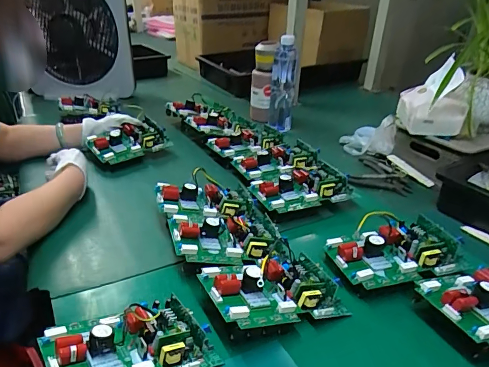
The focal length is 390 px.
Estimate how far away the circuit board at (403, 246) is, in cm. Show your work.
Endpoints: (327, 258), (449, 233)
True span ≈ 17.9 cm
Apparent span = √((449 − 327)² + (258 − 233)²) = 125 px
Distance from the camera = focal length × true span / apparent span = 390 × 17.9 / 125 = 55.8 cm
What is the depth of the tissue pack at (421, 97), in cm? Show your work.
Endpoints: (452, 54), (452, 136)
True span ≈ 16.7 cm
Apparent span = 136 − 54 = 82 px
Distance from the camera = focal length × true span / apparent span = 390 × 16.7 / 82 = 79.4 cm
